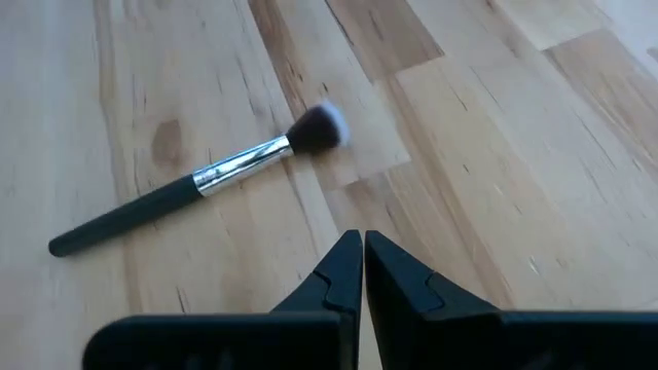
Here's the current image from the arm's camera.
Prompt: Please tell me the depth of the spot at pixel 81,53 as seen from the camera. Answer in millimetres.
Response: 203 millimetres.

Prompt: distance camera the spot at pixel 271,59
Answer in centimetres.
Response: 18.6 centimetres.

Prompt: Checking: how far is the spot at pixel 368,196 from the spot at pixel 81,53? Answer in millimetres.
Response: 200 millimetres.

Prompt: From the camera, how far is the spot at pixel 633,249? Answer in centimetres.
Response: 12.7 centimetres.

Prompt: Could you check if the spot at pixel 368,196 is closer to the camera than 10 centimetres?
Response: Nope.

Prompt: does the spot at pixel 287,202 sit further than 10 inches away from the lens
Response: Nope.

